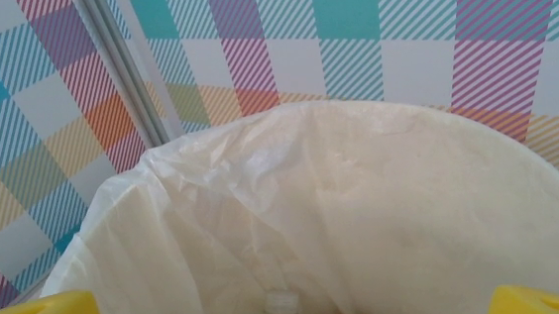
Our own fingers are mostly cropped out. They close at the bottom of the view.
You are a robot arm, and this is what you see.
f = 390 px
The along-axis distance from the fingertips to the bin located at (370, 201) works out to 21.0 cm.
For alignment with the bin located at (370, 201), the direction of travel is right.
